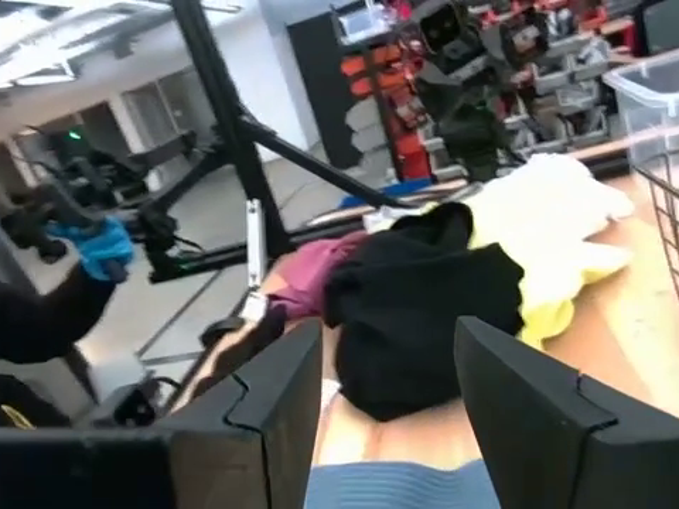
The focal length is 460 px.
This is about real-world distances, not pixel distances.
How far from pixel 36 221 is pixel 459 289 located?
2.068ft

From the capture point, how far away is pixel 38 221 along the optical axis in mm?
673

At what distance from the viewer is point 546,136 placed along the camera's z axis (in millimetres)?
2187

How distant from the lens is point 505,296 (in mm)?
342

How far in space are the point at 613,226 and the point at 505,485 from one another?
0.535 meters

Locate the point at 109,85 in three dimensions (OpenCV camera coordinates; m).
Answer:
(-2.331, -1.713, 4.640)

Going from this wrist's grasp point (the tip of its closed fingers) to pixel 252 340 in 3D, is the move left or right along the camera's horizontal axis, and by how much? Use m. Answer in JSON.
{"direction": "left", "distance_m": 0.096}

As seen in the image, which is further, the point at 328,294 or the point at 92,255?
the point at 92,255

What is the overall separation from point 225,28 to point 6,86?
2.222 meters

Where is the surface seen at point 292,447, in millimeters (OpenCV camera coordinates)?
(-8, 31, 73)

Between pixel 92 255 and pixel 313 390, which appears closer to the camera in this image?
pixel 313 390

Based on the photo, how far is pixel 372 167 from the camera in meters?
2.850

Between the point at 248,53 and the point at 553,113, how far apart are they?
3531mm

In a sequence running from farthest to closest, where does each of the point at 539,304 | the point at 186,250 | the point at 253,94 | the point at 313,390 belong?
the point at 253,94 > the point at 186,250 > the point at 539,304 > the point at 313,390

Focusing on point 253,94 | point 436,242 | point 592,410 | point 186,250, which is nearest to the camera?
point 592,410

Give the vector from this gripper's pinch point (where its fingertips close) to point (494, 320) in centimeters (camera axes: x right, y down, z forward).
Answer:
(10.4, 3.0, 23.0)

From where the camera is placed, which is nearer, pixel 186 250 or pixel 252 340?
pixel 252 340

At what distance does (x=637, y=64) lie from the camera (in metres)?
0.586

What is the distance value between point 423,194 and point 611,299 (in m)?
0.437

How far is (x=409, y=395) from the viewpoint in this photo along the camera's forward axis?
34.9cm

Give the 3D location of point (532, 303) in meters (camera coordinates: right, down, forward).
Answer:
(0.149, 0.038, 0.351)

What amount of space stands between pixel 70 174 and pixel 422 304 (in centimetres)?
68.2

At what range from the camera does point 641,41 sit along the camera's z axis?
1.907 meters

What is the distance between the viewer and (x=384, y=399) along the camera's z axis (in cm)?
35.5

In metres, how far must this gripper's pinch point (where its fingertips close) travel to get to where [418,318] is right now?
0.254

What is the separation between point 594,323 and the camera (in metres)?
0.386

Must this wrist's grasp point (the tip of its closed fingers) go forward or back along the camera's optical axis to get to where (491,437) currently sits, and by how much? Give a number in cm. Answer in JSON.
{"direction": "back", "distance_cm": 2.4}
